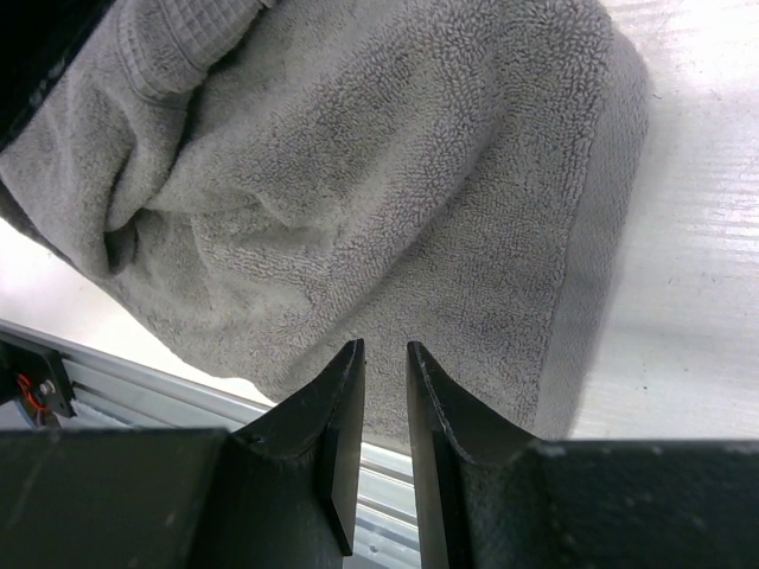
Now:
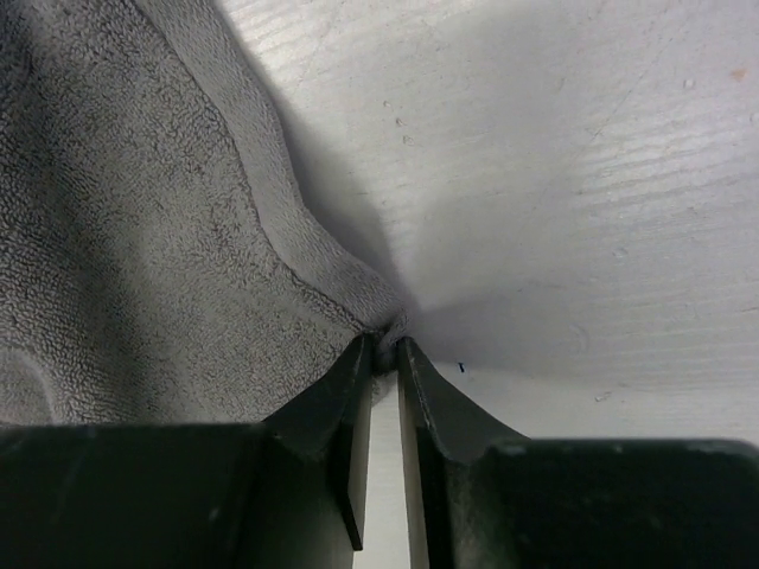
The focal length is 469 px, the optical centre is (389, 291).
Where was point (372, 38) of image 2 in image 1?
out of view
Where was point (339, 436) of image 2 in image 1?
on the gripper
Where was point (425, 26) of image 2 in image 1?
out of view
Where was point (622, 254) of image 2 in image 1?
out of view
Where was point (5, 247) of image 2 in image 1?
out of view
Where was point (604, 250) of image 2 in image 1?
out of view
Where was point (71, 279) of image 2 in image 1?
out of view
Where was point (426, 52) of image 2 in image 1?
out of view
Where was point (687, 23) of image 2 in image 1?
out of view
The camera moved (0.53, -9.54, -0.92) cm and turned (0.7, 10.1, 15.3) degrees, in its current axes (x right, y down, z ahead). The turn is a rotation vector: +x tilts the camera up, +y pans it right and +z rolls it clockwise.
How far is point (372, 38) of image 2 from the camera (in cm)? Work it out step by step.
Match in image 1: out of view, so can't triangulate
Estimated depth ~ 11.0 cm
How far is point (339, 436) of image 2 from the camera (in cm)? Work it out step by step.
Match in image 1: it moves with the camera, so can't triangulate
Estimated depth ~ 7.3 cm
